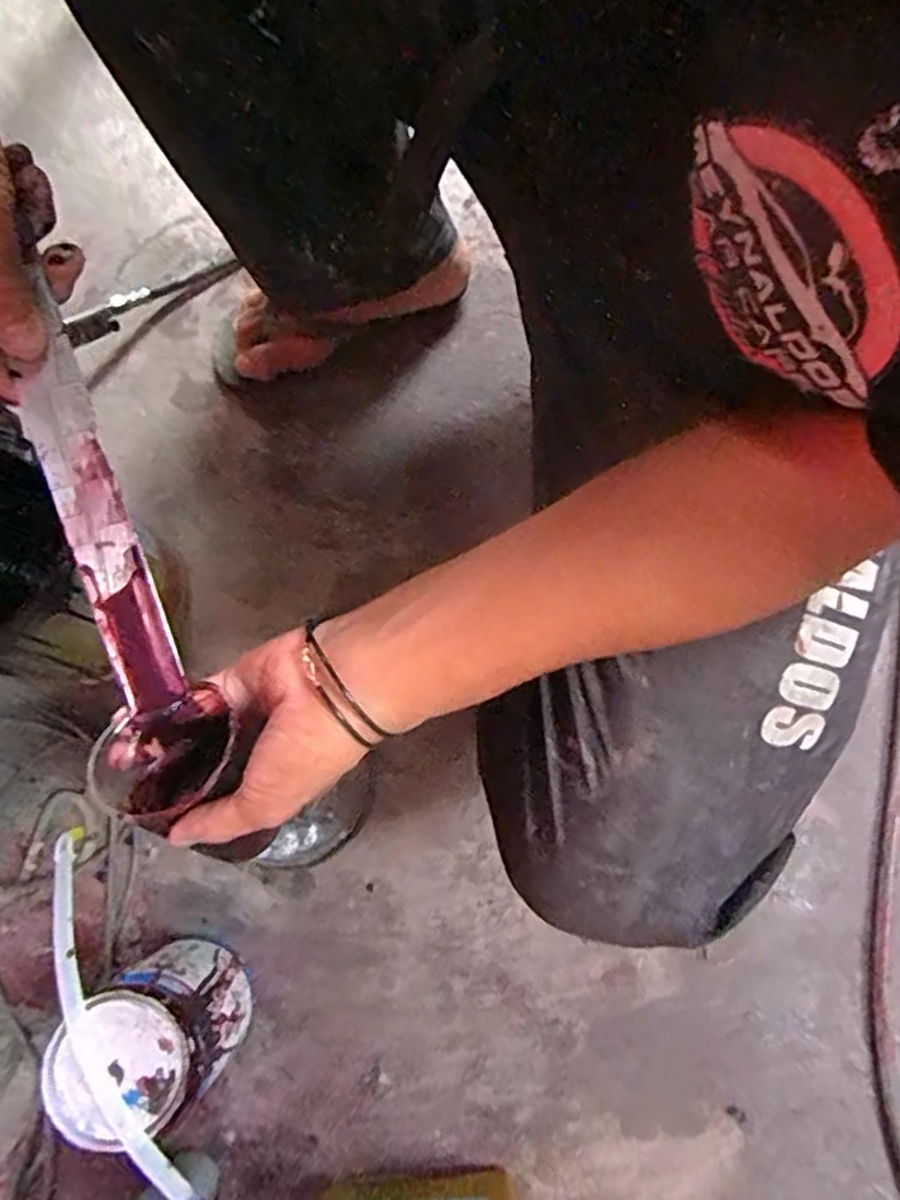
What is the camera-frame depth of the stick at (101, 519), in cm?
37.1
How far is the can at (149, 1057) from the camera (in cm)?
54.2
